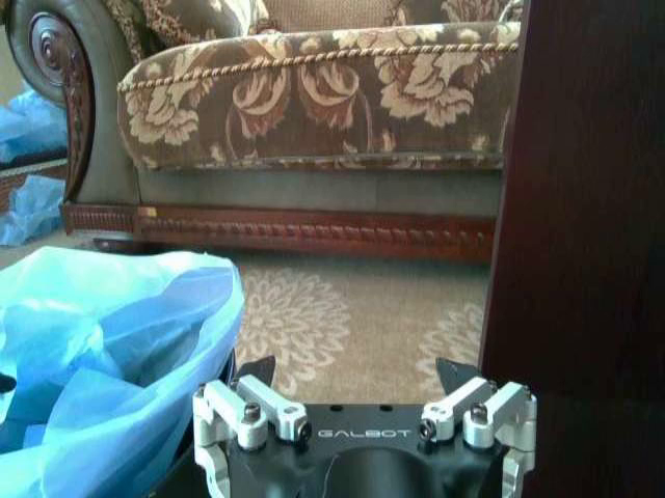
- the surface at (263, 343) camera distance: 0.75 m
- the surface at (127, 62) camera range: 0.88 m
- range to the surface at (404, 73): 0.69 m
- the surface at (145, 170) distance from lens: 0.93 m
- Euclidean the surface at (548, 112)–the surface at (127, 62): 0.97 m
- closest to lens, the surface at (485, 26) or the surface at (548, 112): the surface at (548, 112)
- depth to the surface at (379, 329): 0.78 m
